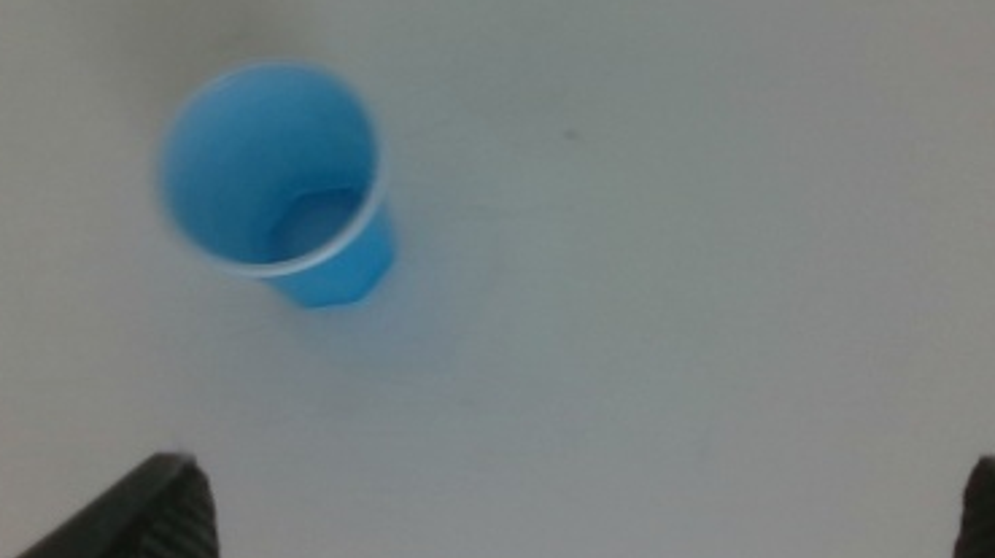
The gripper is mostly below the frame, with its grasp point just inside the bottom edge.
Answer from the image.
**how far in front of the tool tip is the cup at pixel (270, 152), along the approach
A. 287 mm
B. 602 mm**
A

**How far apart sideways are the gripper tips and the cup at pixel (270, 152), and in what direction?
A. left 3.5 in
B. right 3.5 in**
A

